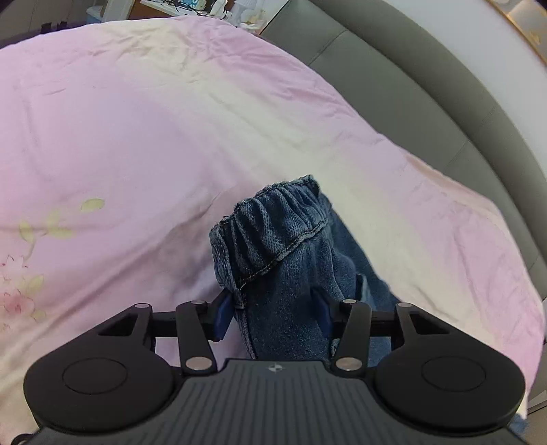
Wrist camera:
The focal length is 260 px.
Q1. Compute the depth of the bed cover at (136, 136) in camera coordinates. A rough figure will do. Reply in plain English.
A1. Its depth is about 0.24 meters.

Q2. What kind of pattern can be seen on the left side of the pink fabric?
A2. It has a faint floral pattern with flowers and leaves.

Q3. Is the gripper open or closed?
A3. It is open.

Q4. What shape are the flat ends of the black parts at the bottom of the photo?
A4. They are rounded, like discs.

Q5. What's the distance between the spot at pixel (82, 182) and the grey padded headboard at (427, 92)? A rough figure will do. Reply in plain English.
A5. 1.06 meters or so.

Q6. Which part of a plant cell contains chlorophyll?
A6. The chloroplast

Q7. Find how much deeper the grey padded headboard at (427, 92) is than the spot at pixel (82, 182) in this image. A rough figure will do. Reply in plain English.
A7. 0.57 meters behind.

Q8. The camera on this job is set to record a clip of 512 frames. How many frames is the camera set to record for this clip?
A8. It is set to record 512 frames.

